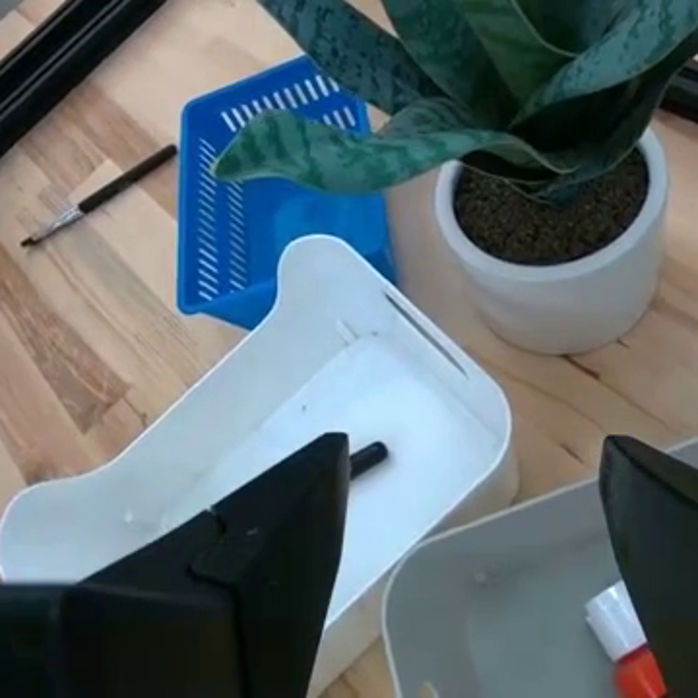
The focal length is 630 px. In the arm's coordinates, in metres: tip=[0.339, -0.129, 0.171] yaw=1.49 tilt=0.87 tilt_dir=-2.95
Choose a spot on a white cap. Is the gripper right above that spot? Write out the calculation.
White cap: pixel (613, 619)
Spot straight below the gripper: (572, 582)
Offset right in the image ~ 0.015 m
Offset up in the image ~ -0.016 m
Image right, in the arm's axes = (cos(yaw), sin(yaw)) = (cos(1.49), sin(1.49)) = (0.081, 0.997)
Image up, in the arm's axes = (-sin(yaw), cos(yaw)) = (-0.997, 0.081)
Move = offset right * image right + offset up * image up = 0.015 * (0.081, 0.997) + (-0.016) * (-0.997, 0.081) = (0.017, 0.014) m
Target = tip + move = (0.339, -0.129) + (0.017, 0.014) = (0.356, -0.115) m
Length of the move = sqrt(0.017**2 + 0.014**2) = 0.022 m
Lined up (within 0.02 m)? 0.022 >= 0.02, so no
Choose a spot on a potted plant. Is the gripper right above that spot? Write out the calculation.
Potted plant: pixel (518, 84)
Spot straight below the gripper: (572, 582)
Offset right in the image ~ 0.010 m, after correcting for the viewing angle (in raw pixels, the point is left of the landing spot)
Offset up in the image ~ 0.130 m
Image right, in the arm's axes = (cos(yaw), sin(yaw)) = (cos(1.49), sin(1.49)) = (0.081, 0.997)
Image up, in the arm's axes = (-sin(yaw), cos(yaw)) = (-0.997, 0.081)
Move = offset right * image right + offset up * image up = 0.010 * (0.081, 0.997) + 0.130 * (-0.997, 0.081) = (-0.129, 0.021) m
Target = tip + move = (0.339, -0.129) + (-0.129, 0.021) = (0.210, -0.108) m
Length of the move = sqrt((-0.129)**2 + 0.021**2) = 0.131 m
Lined up (within 0.02 m)? 0.131 >= 0.02, so no
